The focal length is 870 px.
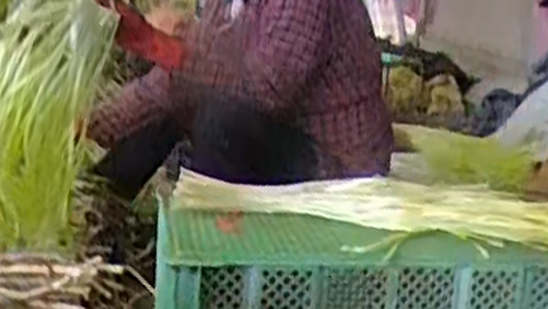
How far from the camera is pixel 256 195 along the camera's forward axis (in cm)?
155.1

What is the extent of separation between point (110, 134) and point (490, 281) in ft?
4.461

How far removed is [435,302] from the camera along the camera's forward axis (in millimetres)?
1286

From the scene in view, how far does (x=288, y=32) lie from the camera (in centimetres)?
180.9

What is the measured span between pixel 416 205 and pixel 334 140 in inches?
24.27

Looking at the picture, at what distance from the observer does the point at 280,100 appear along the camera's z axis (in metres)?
1.978

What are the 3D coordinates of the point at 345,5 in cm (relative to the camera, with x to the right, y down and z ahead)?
(13.6, -28.4, 165.5)

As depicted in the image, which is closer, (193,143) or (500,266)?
(500,266)

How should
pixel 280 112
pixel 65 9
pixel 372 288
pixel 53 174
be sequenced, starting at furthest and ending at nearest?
pixel 280 112
pixel 53 174
pixel 65 9
pixel 372 288

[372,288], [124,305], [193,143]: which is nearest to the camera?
[372,288]

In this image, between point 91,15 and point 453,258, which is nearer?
point 453,258

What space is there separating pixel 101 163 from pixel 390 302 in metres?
1.366

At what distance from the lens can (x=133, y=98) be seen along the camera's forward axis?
224.7 cm

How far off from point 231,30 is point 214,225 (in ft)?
2.081

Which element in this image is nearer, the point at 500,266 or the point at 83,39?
the point at 500,266

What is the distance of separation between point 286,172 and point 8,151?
0.834m

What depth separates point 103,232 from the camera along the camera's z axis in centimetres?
198.3

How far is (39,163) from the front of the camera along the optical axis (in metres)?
1.586

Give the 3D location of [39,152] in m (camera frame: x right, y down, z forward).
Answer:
(-0.416, -0.003, 1.568)

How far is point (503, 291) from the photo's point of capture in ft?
4.281

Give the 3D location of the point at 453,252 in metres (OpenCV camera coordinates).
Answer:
(0.270, 0.147, 1.294)

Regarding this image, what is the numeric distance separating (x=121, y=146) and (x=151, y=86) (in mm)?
286

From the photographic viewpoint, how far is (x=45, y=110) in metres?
1.508
